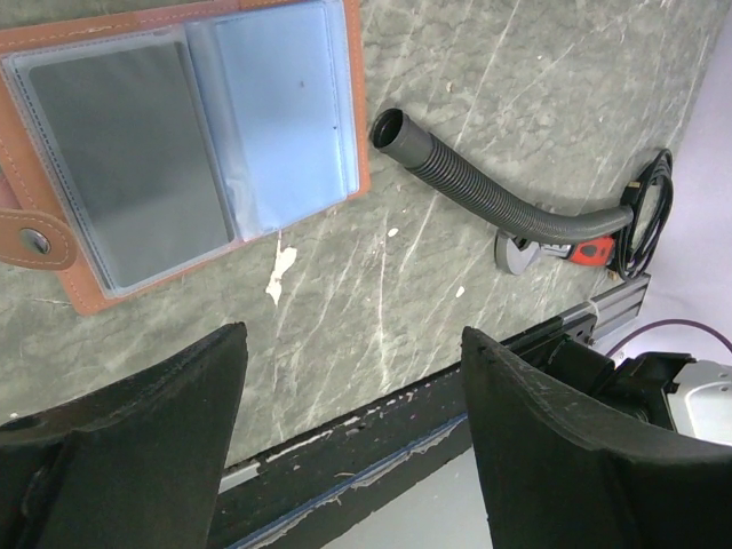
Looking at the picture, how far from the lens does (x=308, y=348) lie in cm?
30.4

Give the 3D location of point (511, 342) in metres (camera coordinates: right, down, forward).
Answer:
(0.148, 0.069, 0.498)

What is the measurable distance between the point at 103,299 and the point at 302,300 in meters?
0.110

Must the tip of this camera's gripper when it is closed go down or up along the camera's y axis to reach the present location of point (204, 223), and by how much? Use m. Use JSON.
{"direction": "up", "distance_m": 0.041}

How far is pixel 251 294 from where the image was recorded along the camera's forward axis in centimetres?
26.0

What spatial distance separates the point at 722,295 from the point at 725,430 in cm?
33.8

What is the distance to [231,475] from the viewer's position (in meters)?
0.301

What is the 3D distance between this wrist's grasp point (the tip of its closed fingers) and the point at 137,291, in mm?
110

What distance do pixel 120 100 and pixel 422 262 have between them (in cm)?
22.1

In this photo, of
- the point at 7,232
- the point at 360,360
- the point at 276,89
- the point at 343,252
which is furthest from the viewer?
the point at 360,360

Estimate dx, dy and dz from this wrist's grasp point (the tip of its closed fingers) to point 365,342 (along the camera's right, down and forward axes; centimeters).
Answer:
(0.4, 2.8, 18.9)

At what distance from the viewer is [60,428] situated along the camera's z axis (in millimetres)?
74

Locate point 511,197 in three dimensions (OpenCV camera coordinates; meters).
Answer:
(0.101, -0.053, 0.339)

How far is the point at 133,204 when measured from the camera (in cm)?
19.3

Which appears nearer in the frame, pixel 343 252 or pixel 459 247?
pixel 343 252

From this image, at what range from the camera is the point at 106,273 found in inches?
7.78

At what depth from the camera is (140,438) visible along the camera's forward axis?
0.082 m

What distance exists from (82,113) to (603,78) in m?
0.414

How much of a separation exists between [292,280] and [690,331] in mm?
677

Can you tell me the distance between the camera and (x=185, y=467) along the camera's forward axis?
10.2 centimetres

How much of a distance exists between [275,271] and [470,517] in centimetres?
39.7

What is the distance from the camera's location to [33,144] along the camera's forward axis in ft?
0.548

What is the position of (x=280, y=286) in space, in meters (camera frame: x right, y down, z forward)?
(-0.047, 0.007, 0.272)

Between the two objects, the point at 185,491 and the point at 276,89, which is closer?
the point at 185,491

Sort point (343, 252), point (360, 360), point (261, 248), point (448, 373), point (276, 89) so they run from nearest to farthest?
point (276, 89) < point (261, 248) < point (343, 252) < point (360, 360) < point (448, 373)

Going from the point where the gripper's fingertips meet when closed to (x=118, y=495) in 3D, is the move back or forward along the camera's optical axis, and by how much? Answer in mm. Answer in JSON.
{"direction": "back", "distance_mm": 74}

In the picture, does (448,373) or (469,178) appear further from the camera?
(448,373)
